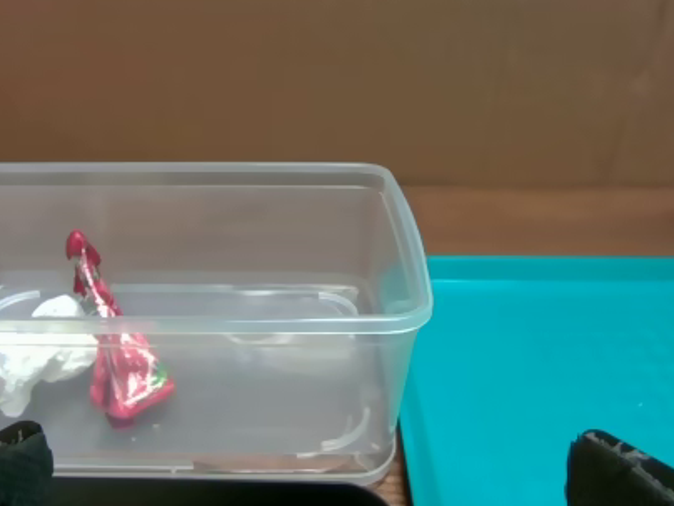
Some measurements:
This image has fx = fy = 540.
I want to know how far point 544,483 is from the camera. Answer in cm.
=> 27.9 centimeters.
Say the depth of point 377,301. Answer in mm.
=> 394 millimeters.
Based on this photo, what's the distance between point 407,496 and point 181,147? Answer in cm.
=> 46.5 centimeters.
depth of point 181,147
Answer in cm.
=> 60.6 centimeters.
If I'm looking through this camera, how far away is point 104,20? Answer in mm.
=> 540 millimeters.
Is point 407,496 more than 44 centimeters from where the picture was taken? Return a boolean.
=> False
